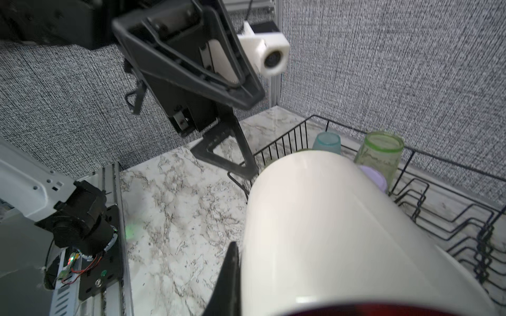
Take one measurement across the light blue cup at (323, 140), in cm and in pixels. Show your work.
Physical span ~ 5.7 cm
Edge pixels: (315, 139), (340, 144)
Apparent span = sqrt((340 - 315)**2 + (144 - 139)**2) = 25 px
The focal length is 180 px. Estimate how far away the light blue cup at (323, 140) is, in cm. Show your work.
Distance from the camera = focal length * physical span / apparent span = 180 * 5.7 / 25 = 41.0 cm
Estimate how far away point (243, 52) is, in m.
0.11
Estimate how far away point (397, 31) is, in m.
0.46
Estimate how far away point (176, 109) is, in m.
0.16
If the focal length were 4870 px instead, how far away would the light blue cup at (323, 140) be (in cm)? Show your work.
Distance from the camera = focal length * physical span / apparent span = 4870 * 5.7 / 25 = 1110.4 cm
